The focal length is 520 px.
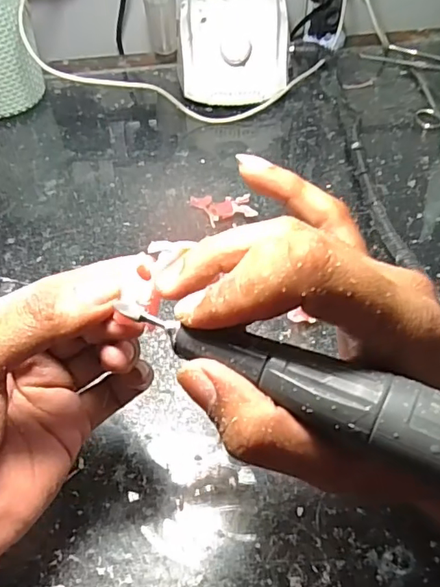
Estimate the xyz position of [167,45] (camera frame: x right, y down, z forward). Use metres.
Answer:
(-0.053, -0.249, 0.536)

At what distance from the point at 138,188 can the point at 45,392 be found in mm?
242

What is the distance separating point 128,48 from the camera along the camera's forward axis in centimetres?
59.1

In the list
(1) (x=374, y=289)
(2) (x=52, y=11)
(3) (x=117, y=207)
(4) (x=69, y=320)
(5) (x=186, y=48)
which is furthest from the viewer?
(2) (x=52, y=11)

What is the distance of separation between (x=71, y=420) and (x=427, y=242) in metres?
0.29

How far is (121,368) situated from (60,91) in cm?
41.9

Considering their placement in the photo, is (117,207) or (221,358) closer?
(221,358)

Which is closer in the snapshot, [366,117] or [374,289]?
[374,289]

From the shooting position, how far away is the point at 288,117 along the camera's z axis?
50.7 centimetres

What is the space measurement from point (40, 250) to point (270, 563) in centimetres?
26.6

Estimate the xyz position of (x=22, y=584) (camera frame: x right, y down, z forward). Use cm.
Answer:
(-9.3, 13.7, 23.7)

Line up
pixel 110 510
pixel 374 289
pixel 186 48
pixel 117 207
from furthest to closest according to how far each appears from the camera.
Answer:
1. pixel 186 48
2. pixel 117 207
3. pixel 110 510
4. pixel 374 289

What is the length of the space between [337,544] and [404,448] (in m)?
0.13

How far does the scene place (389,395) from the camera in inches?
5.84

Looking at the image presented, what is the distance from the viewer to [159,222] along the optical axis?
0.41 m

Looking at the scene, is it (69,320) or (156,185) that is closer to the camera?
(69,320)

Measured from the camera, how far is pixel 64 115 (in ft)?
1.66

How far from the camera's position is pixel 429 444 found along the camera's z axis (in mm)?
141

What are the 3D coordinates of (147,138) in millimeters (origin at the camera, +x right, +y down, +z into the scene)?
(-66, -141, 482)

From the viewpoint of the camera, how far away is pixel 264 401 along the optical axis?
0.16 meters

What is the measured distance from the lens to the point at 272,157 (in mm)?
465

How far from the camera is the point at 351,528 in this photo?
254 mm

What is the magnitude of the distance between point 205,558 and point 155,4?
487 mm
